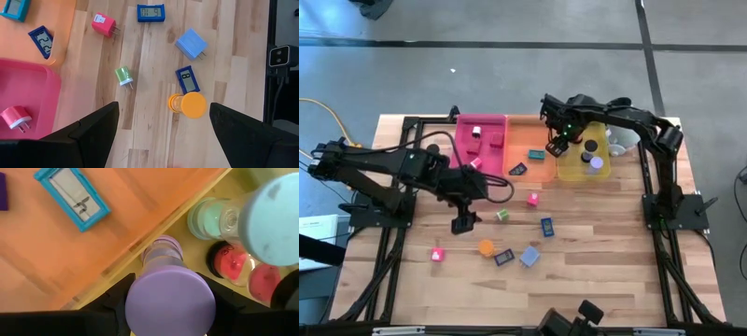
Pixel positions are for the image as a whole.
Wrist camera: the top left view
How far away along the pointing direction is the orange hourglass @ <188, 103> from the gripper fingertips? 12.6 cm.
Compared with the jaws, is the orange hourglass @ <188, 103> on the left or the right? Right.
